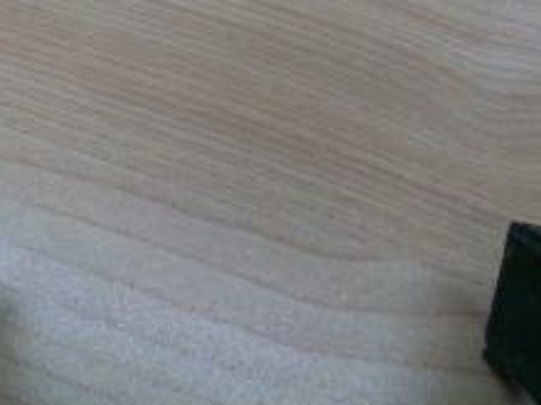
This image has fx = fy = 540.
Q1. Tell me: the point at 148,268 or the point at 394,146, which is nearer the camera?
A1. the point at 148,268

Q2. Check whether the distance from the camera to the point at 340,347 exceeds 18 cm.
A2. nope

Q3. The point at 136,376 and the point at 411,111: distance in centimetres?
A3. ~8.3 cm

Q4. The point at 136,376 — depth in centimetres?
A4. ~9.1 cm

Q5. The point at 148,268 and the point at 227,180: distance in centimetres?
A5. ~2.5 cm

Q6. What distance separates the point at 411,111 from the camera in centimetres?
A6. ~12.7 cm

